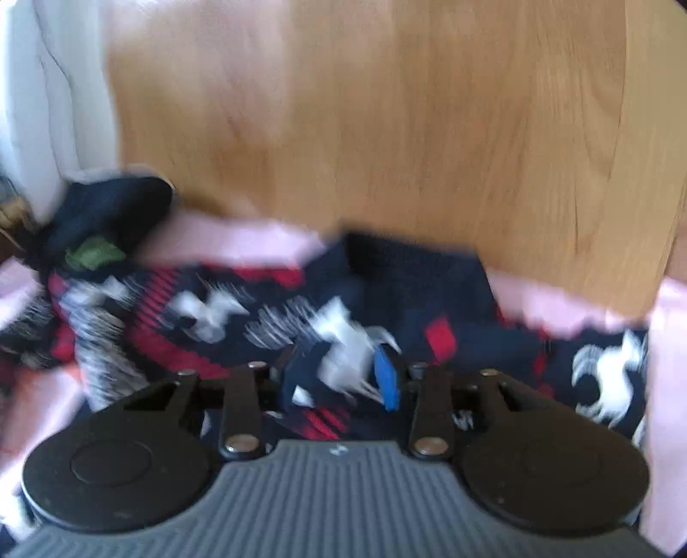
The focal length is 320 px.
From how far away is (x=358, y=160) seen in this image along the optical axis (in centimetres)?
29.9

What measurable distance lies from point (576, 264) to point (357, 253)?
204mm

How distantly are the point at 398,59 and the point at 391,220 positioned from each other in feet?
0.533

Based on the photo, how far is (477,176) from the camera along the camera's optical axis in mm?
255

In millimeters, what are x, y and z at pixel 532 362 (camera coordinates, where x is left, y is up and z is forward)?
(-111, -42, 166)

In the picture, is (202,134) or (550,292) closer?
(550,292)

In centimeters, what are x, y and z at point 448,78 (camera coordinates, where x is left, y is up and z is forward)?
(-8.7, 18.6, 22.3)

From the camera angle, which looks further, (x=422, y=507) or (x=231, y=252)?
(x=231, y=252)

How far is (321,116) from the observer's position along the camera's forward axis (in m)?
0.292

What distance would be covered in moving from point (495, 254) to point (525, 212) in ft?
0.166

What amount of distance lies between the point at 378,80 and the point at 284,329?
0.778 ft

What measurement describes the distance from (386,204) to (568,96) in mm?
207

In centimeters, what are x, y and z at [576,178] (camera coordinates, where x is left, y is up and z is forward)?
(-19.5, 9.7, 21.0)

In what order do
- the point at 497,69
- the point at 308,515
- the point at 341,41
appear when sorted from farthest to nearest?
the point at 341,41
the point at 497,69
the point at 308,515

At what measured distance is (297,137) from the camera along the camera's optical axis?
31.6 centimetres

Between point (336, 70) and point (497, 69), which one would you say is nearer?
point (497, 69)

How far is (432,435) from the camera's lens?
0.200 feet

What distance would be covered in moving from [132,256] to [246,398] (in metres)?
0.298

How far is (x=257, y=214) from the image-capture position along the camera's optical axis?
0.387 meters

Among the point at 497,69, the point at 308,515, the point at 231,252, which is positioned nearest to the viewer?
the point at 308,515

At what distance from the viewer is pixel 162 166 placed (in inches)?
16.96

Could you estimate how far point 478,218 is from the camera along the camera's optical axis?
0.270 m

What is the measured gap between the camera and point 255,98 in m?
0.313
